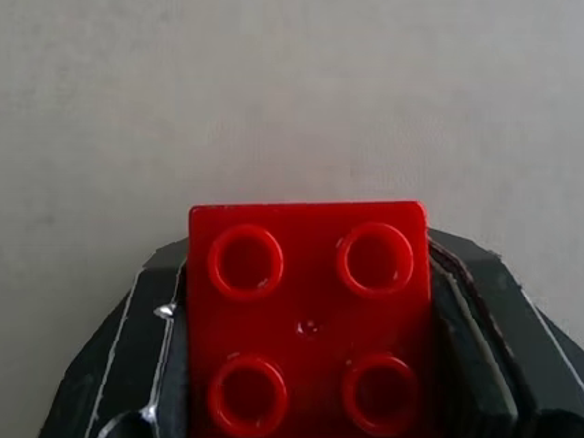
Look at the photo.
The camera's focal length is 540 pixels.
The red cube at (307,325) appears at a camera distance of 7.2 centimetres.
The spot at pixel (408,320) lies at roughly 7.3 centimetres from the camera.
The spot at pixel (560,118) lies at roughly 11.3 centimetres from the camera.
